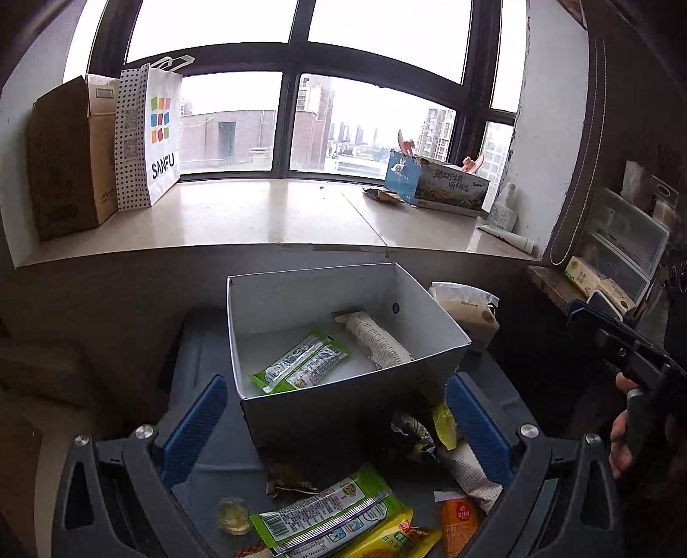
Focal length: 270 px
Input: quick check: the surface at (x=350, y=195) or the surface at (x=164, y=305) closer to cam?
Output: the surface at (x=164, y=305)
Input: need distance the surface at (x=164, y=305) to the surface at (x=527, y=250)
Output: 95.6 cm
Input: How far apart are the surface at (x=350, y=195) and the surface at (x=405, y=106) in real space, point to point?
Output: 49.1 cm
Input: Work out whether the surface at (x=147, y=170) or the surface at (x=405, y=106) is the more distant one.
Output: the surface at (x=405, y=106)
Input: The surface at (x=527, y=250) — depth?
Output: 67.0 cm
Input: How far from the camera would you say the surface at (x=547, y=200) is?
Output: 61.2 cm
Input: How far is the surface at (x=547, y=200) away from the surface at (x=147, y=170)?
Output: 112.5 cm
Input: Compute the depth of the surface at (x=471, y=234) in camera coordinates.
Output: 68.4 cm
